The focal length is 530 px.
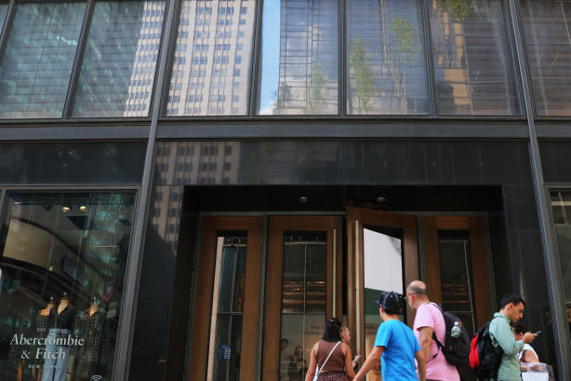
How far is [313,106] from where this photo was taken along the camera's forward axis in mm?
8172

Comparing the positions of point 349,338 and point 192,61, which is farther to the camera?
point 192,61

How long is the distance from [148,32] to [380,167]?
14.4 ft

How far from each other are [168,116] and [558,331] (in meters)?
6.20

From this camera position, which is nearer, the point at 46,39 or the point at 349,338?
the point at 349,338

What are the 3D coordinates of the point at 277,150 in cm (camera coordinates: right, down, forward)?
(-10, -58, 790)

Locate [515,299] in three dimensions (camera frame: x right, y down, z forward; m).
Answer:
(2.27, 1.07, 5.05)

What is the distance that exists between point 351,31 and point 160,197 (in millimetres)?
4004

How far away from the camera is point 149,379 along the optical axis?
682cm

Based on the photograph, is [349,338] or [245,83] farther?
[245,83]

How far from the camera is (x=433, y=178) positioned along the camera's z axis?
7.51 m

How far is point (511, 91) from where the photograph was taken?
7993 millimetres

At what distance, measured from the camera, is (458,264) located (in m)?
7.82

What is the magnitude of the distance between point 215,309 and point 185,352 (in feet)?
2.37

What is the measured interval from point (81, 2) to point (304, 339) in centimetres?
664

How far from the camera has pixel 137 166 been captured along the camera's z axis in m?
8.02

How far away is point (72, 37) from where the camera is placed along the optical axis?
9.11m

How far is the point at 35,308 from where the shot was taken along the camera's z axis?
7434 millimetres

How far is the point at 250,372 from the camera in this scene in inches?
296

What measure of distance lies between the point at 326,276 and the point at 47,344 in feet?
12.7

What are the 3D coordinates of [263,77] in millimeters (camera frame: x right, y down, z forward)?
(-322, -1738, 8471)
